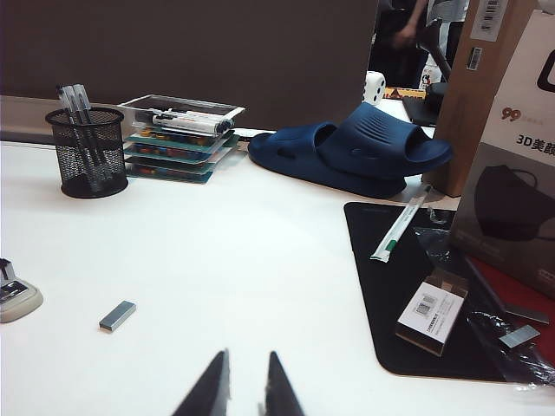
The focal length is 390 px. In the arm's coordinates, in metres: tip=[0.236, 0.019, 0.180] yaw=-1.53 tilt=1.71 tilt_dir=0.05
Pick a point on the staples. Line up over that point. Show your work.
Staples: pixel (117, 315)
Going straight down, the gripper lands: below the picture
Offset right in the picture ≈ -0.121 m
Offset up in the picture ≈ 0.187 m
Picture right, in the arm's axes = (cos(yaw), sin(yaw)) = (cos(-1.53), sin(-1.53)) = (0.041, -0.999)
Picture up, in the arm's axes = (-sin(yaw), cos(yaw)) = (0.999, 0.041)
Move = offset right * picture right + offset up * picture up = -0.121 * (0.041, -0.999) + 0.187 * (0.999, 0.041) = (0.182, 0.129) m
Target = tip + move = (0.236, 0.019) + (0.182, 0.129) = (0.418, 0.148) m
Distance to move = sqrt(0.182^2 + 0.129^2) = 0.223 m
Already lined up (within 0.02 m)? 0.223 >= 0.02, so no
